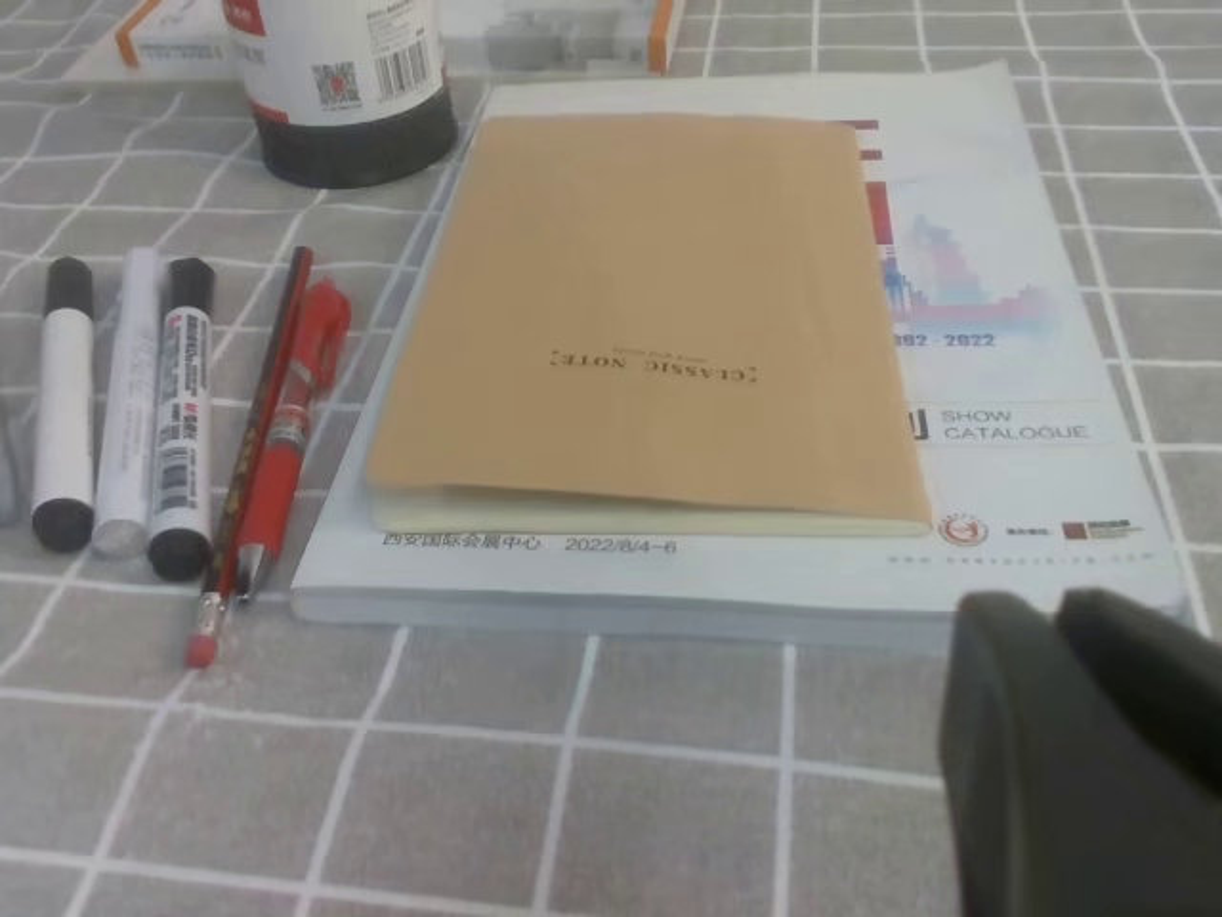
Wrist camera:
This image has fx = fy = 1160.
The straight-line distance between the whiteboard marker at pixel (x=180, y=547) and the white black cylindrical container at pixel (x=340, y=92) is 21 cm.
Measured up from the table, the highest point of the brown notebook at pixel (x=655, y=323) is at 3 cm.
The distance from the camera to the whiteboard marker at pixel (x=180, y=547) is 30 cm.
